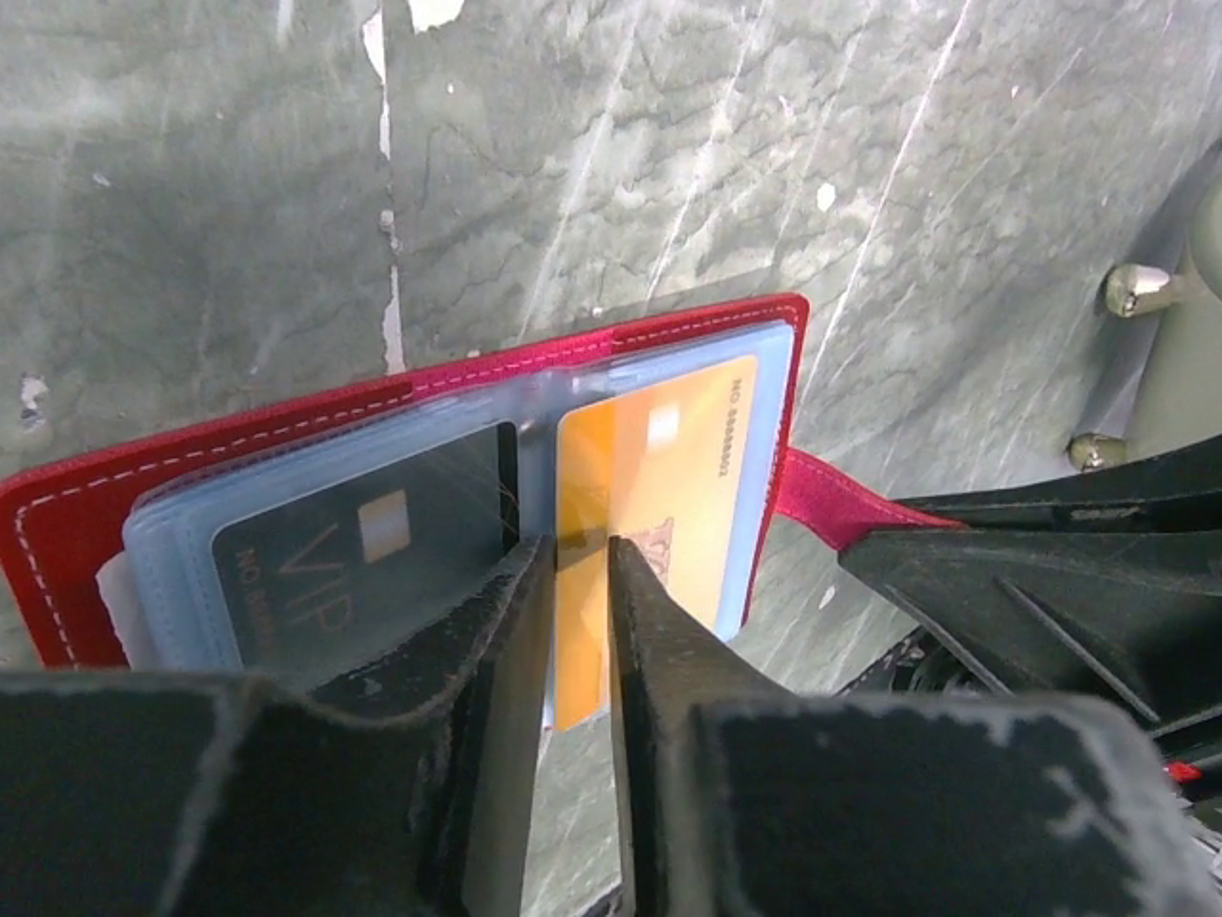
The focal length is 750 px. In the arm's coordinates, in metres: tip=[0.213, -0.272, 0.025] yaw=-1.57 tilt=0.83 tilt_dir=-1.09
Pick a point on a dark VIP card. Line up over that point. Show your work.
Dark VIP card: at (333, 574)
Where the gripper would land: (608, 553)
Gap right in the image ≈ -0.052 m
Gap up in the image ≈ 0.020 m (as if seen from straight overhead; perspective puts the point's pixel below the landing spot)
Image right, in the arm's axes = (cos(yaw), sin(yaw)) = (cos(-1.57), sin(-1.57)) = (0.001, -1.000)
Image up, in the arm's axes = (-sin(yaw), cos(yaw)) = (1.000, 0.001)
Move = gap right × image right + gap up × image up = -0.052 × (0.001, -1.000) + 0.020 × (1.000, 0.001) = (0.020, 0.052) m
Goal = tip + move = (0.213, -0.272) + (0.020, 0.052) = (0.233, -0.220) m
Distance to move = √(0.020² + 0.052²) = 0.056 m
Lined up before the move (within 0.02 m)? 0.056 ≥ 0.02, so no
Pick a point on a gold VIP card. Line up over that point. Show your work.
Gold VIP card: at (652, 457)
Where the gripper would land: (608, 553)
Gap right in the image ≈ 0.015 m
Gap up in the image ≈ 0.015 m
Image right, in the arm's axes = (cos(yaw), sin(yaw)) = (cos(-1.57), sin(-1.57)) = (0.001, -1.000)
Image up, in the arm's axes = (-sin(yaw), cos(yaw)) = (1.000, 0.001)
Move = gap right × image right + gap up × image up = 0.015 × (0.001, -1.000) + 0.015 × (1.000, 0.001) = (0.015, -0.015) m
Goal = tip + move = (0.213, -0.272) + (0.015, -0.015) = (0.228, -0.287) m
Distance to move = √(0.015² + (-0.015)²) = 0.021 m
Lined up before the move (within 0.02 m)? 0.021 ≥ 0.02, so no
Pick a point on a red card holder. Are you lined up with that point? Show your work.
Red card holder: at (65, 511)
Where the gripper would land: (608, 553)
Gap right in the image ≈ -0.079 m
Gap up in the image ≈ 0.039 m
Image right, in the arm's axes = (cos(yaw), sin(yaw)) = (cos(-1.57), sin(-1.57)) = (0.001, -1.000)
Image up, in the arm's axes = (-sin(yaw), cos(yaw)) = (1.000, 0.001)
Move = gap right × image right + gap up × image up = -0.079 × (0.001, -1.000) + 0.039 × (1.000, 0.001) = (0.039, 0.079) m
Goal = tip + move = (0.213, -0.272) + (0.039, 0.079) = (0.252, -0.193) m
Distance to move = √(0.039² + 0.079²) = 0.088 m
Lined up (within 0.02 m)? 0.088 ≥ 0.02, so no
